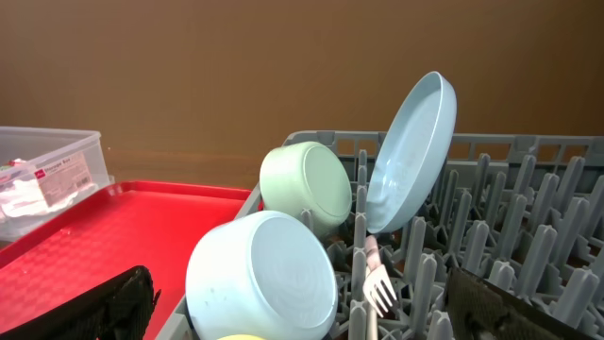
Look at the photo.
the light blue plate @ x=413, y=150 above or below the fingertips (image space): above
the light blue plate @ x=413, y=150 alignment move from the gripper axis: right: 14.0 cm, down: 6.5 cm
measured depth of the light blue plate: 37.9 cm
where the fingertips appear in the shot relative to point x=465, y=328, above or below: above
